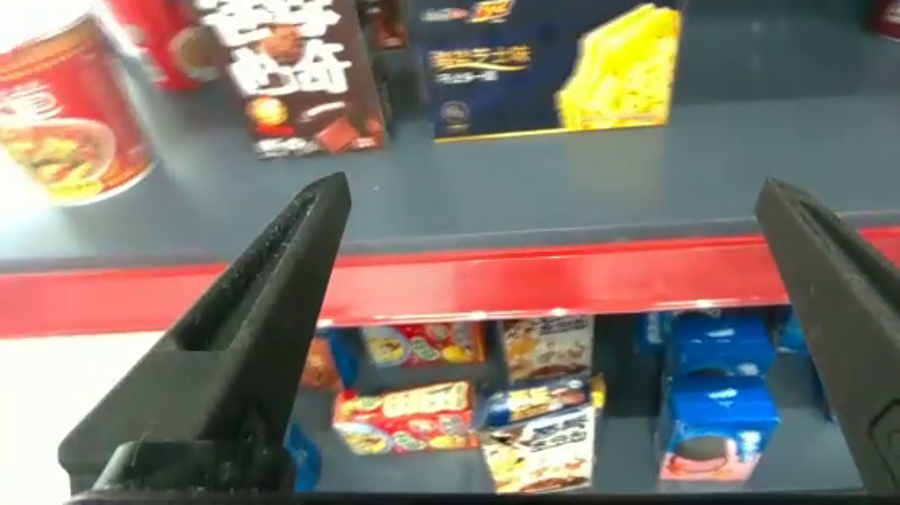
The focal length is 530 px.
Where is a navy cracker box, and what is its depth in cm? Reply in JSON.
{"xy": [546, 37], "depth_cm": 31.1}
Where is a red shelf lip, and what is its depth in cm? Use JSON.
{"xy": [706, 271], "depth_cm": 28.5}
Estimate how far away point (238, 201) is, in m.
0.324
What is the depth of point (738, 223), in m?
0.289
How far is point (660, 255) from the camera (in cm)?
28.4
